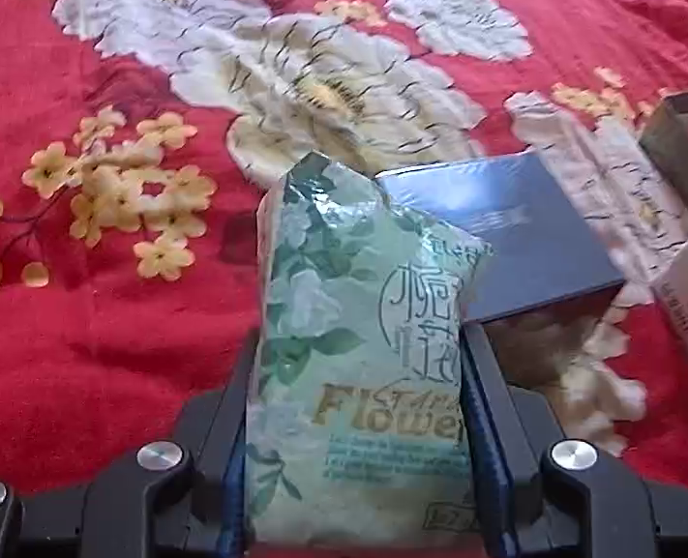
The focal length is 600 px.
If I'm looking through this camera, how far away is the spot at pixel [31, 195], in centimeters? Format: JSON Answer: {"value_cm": 24.1}
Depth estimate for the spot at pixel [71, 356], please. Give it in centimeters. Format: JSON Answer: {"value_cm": 20.5}
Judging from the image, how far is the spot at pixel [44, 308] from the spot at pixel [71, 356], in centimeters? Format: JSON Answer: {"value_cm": 3.0}
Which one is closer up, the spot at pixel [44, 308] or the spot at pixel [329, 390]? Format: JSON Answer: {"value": "spot at pixel [329, 390]"}
